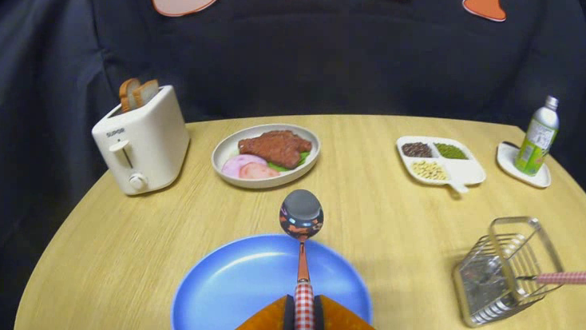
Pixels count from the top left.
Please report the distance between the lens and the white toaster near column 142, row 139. The depth is 0.365 m.
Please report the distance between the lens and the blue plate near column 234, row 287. The depth is 0.252 m.
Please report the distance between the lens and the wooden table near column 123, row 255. The depth is 0.303 m.
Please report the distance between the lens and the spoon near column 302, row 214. The depth is 0.207 m.
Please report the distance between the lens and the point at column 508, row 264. The depth is 0.141 m.
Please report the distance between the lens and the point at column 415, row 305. The depth is 0.213 m.
